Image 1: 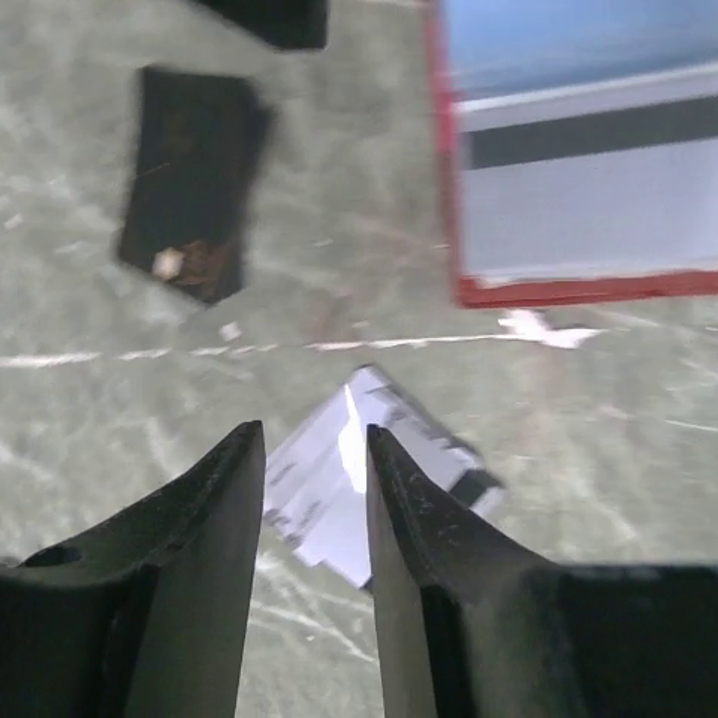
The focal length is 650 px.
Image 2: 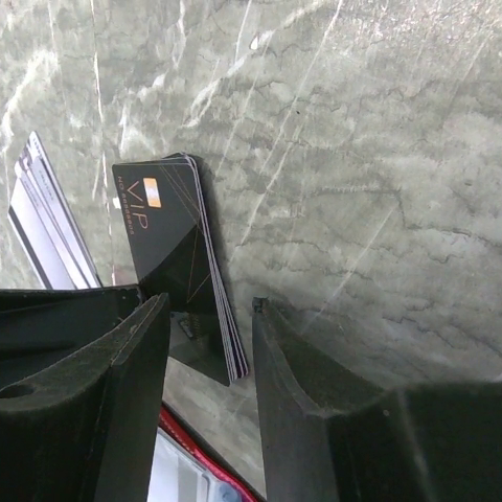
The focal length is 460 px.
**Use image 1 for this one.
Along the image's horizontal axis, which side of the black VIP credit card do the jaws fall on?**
Right.

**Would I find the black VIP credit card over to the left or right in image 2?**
Left.

